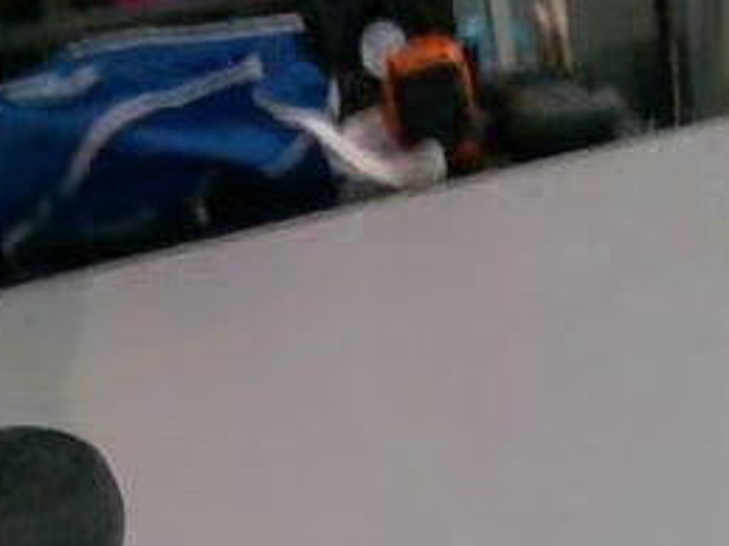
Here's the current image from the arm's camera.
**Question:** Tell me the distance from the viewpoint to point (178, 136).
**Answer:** 84.1 centimetres

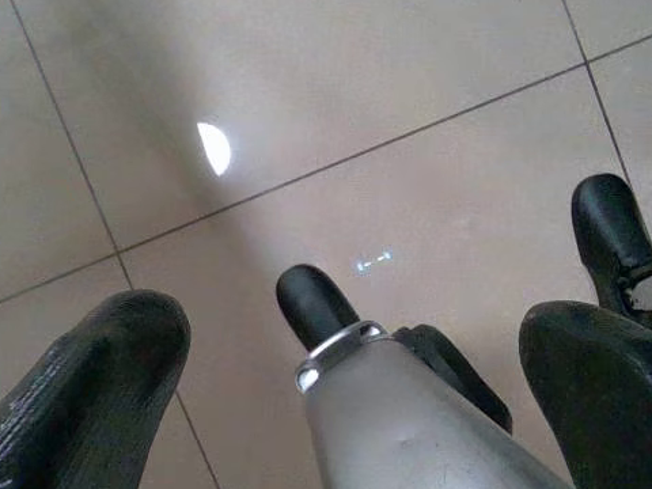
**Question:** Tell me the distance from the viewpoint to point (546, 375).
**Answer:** 9.7 centimetres

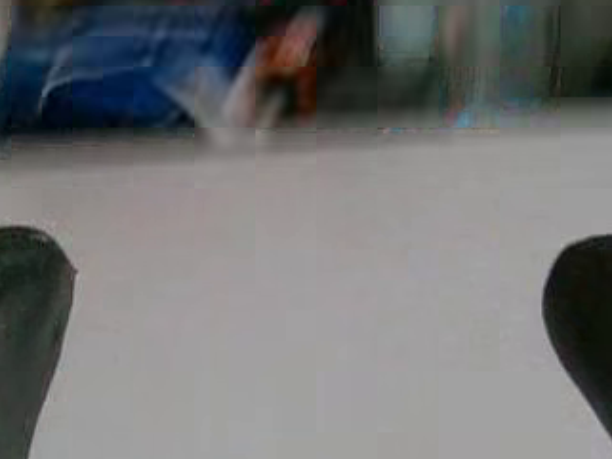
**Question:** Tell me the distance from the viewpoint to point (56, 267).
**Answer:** 9.6 centimetres

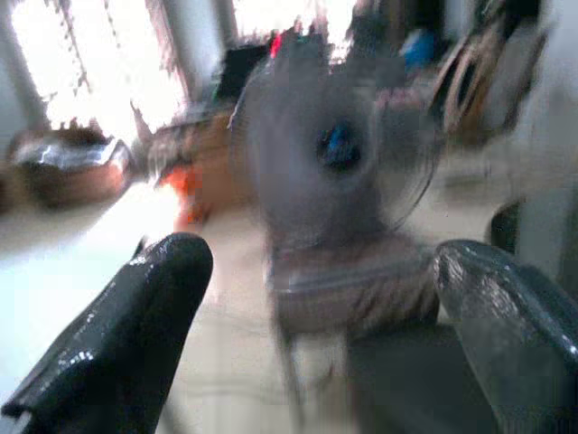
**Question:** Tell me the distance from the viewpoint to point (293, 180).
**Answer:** 82.0 centimetres

